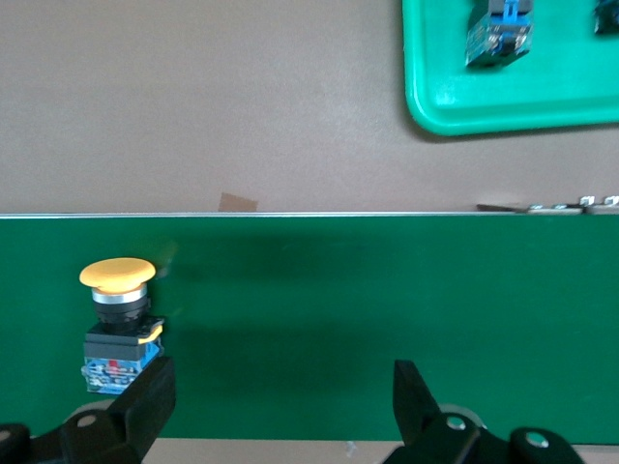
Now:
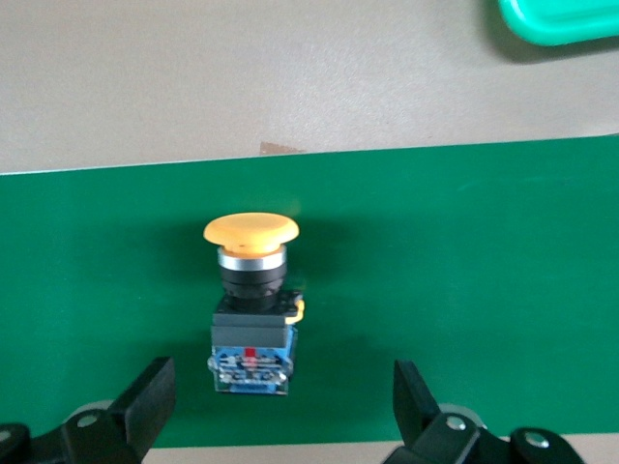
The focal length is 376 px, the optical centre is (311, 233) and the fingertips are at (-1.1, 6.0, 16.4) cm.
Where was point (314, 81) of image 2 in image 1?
[266, 147]
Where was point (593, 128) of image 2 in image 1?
[488, 195]
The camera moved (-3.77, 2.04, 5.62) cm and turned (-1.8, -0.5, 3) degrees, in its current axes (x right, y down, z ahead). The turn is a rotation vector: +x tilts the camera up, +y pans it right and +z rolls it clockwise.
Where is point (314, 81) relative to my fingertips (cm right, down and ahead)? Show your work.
Same point in image 1: (266, 147)
Lens distortion: small
Without the rotation = (266, 147) rotated by (1.8, 0.5, -3) degrees = (264, 137)
Shift in y = 137 - 81 = 56 px
Pixels from centre = 137 - 233 = -96 px
Depth = (focal length * move down - pixels from centre * move ahead) / shift = (376 * 2.04 - (-96) * 5.62) / 56 = (767.04 - (-539.52)) / 56 = 1306.56 / 56 = 23.3 cm
Right of the camera = (x - centre x) * depth / focal length = (314 - 311) * 23.3 / 376 = 0.2 cm
Down from the camera = (y - centre y) * depth / focal length = (81 - 233) * 23.3 / 376 = -9.4 cm
From the fingertips = (right, down, depth) - fingertips = (0.2, -9.4, 23.3) - (-1.1, 6.0, 16.4) = (1.3, -15.4, 6.9) cm
Would the fingertips close on that exact spot? no
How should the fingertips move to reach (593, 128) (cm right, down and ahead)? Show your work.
Same point in image 1: (488, 195)
Lens distortion: small
Without the rotation = (488, 195) rotated by (1.8, 0.5, -3) degrees = (490, 173)
Shift in x = 490 - 593 = -103 px
Pixels from centre = 490 - 311 = 179 px
Depth = (focal length * move right - pixels from centre * move ahead) / shift = (376 * (-3.77) - 179 * 5.62) / (-103) = (-1417.52 - 1005.98) / (-103) = -2423.5 / (-103) = 23.5 cm
Right of the camera: about 17.8 cm
Down from the camera: about -6.7 cm
From the fingertips = (right, down, depth) - fingertips = (17.8, -6.7, 23.5) - (-1.1, 6.0, 16.4) = (18.9, -12.7, 7.1) cm
Would the fingertips close on that exact spot? no
